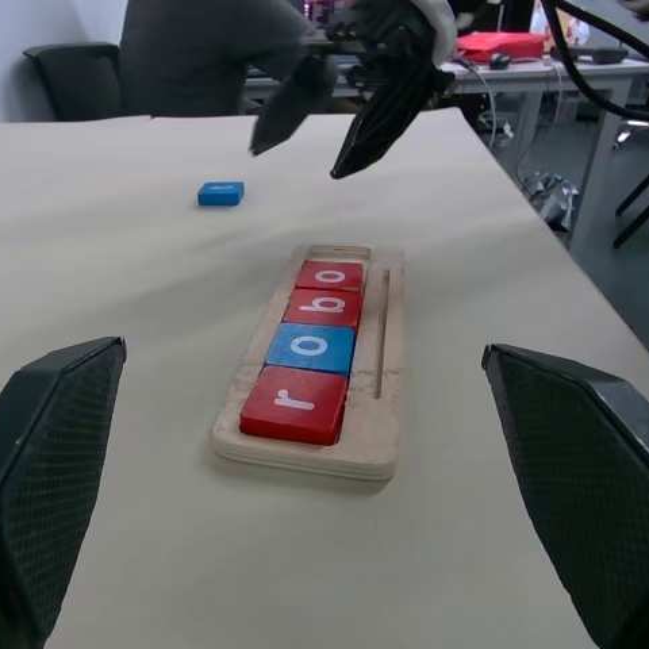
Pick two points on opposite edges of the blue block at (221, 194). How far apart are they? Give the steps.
True span ~ 3.5 cm
Edge pixels: (198, 194), (244, 194)
Apparent span = 244 - 198 = 46 px
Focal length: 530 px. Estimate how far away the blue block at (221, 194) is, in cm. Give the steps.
Distance from the camera = focal length * true span / apparent span = 530 * 3.5 / 46 = 40.3 cm
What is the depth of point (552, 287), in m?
0.275
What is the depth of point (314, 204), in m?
0.402
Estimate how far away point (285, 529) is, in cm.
15.4
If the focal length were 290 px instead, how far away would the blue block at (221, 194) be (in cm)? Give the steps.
Distance from the camera = focal length * true span / apparent span = 290 * 3.5 / 46 = 22.1 cm
